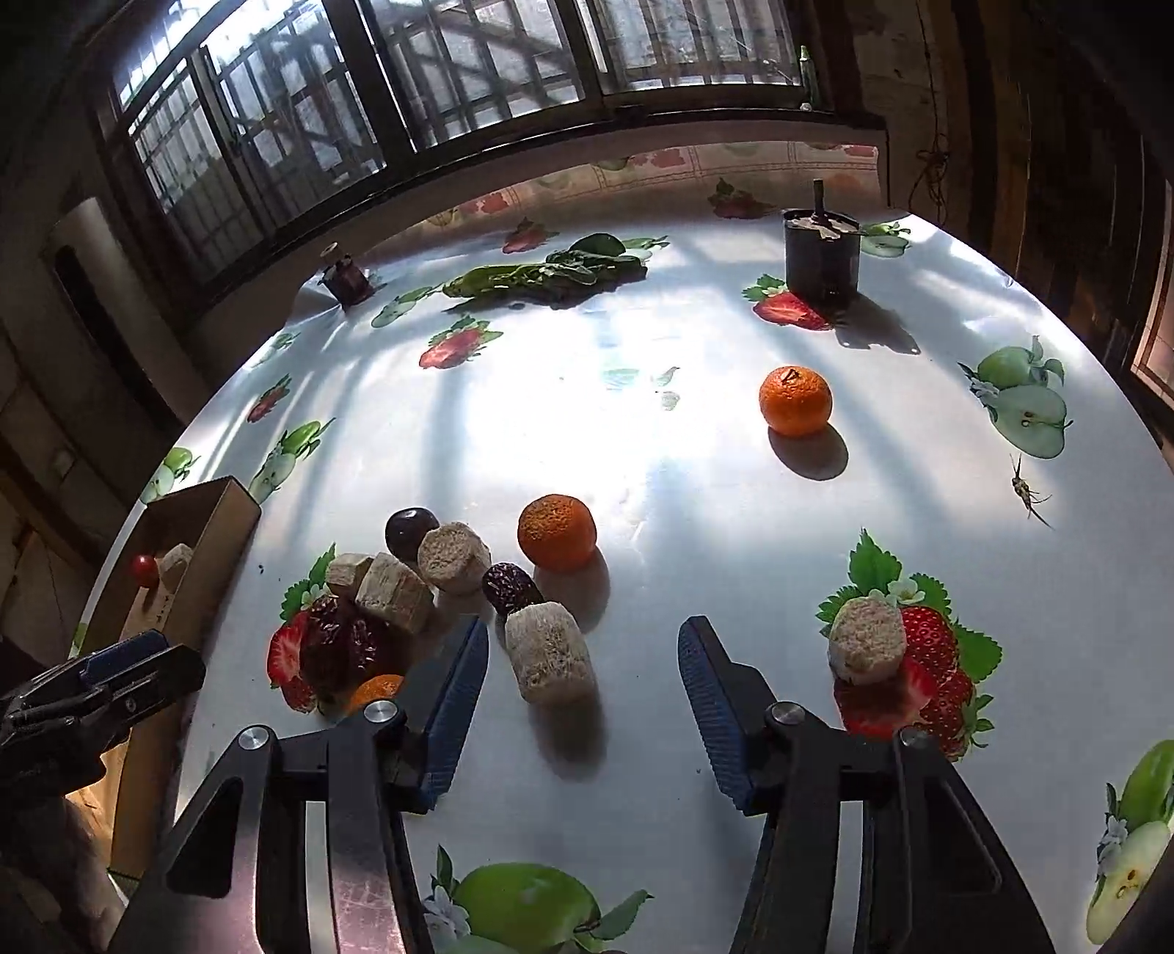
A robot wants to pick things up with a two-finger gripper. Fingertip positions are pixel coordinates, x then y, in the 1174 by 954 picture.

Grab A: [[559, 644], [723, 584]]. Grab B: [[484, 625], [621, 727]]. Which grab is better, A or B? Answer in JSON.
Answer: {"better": "B", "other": "finger_hits_object"}

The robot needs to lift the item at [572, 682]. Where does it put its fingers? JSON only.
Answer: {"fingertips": [[495, 679], [622, 647]]}

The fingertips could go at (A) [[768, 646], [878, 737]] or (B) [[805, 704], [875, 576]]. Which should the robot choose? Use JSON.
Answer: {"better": "B", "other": "slips"}

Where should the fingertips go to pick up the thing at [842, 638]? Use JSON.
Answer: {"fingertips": [[810, 603], [911, 696]]}

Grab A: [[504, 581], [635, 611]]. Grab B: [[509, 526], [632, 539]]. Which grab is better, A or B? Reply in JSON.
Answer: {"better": "B", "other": "slips"}

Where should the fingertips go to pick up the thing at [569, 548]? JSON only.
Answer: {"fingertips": [[506, 573], [620, 517]]}

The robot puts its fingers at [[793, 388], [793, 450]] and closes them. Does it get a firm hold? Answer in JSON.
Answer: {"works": true}

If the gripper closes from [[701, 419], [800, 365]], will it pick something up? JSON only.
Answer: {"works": false, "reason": "slips"}

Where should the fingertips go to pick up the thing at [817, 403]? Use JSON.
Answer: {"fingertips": [[743, 451], [837, 387]]}

